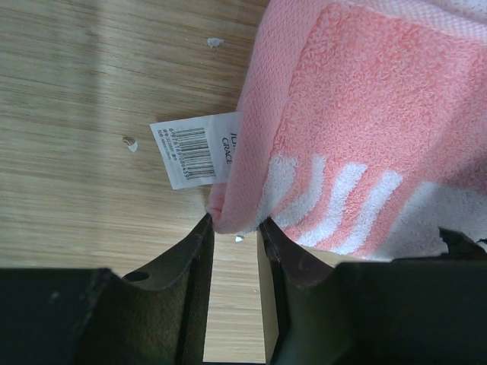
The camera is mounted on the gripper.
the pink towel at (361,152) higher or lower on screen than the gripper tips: higher
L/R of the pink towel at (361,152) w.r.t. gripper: right
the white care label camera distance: 0.12 m
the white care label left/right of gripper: left
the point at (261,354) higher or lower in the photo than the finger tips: lower
